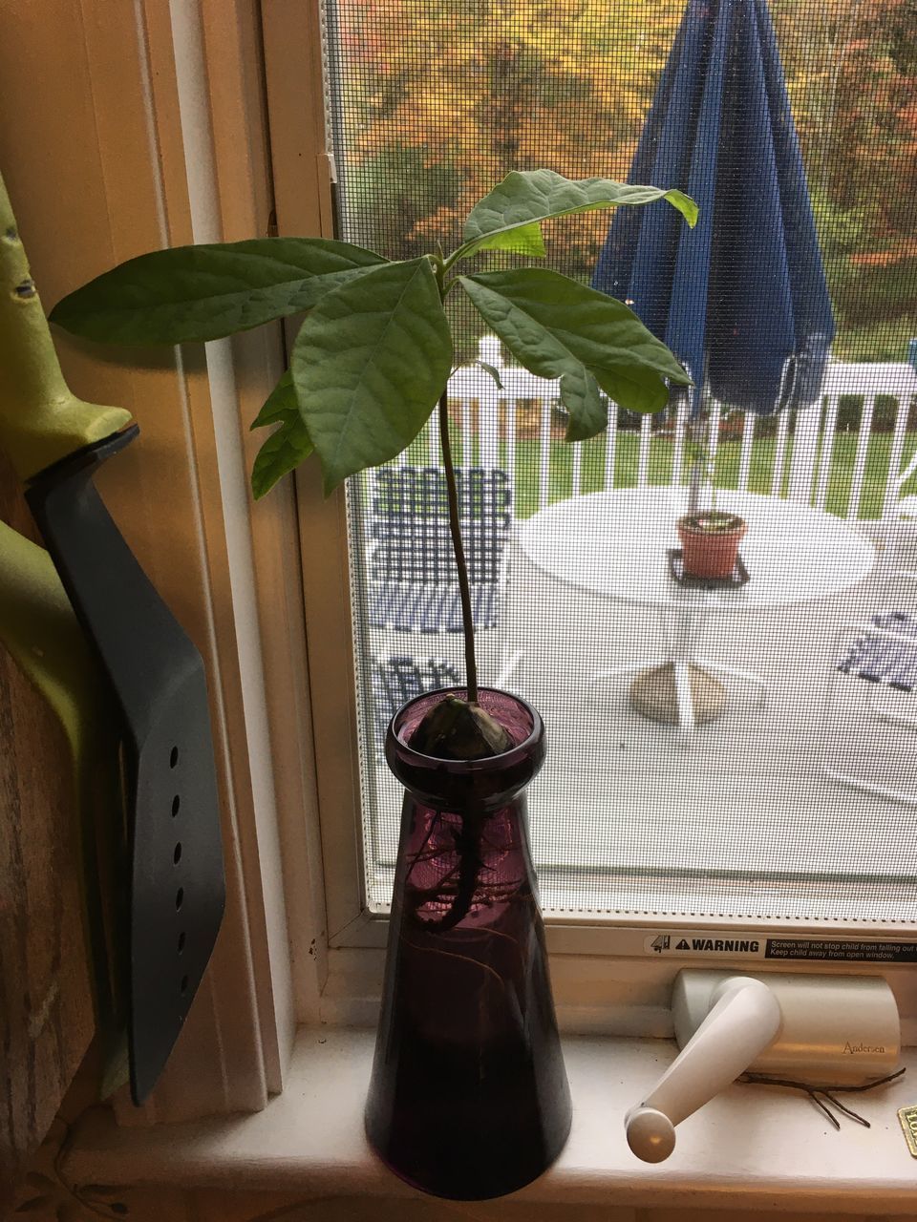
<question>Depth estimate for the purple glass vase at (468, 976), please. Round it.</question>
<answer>0.61 m.</answer>
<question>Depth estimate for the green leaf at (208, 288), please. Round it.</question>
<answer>0.48 m.</answer>
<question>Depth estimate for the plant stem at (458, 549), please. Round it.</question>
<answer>0.54 m.</answer>
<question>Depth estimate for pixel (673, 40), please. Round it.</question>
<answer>0.59 m.</answer>
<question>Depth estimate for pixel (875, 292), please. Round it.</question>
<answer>0.62 m.</answer>
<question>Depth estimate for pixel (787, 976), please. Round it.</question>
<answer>0.73 m.</answer>
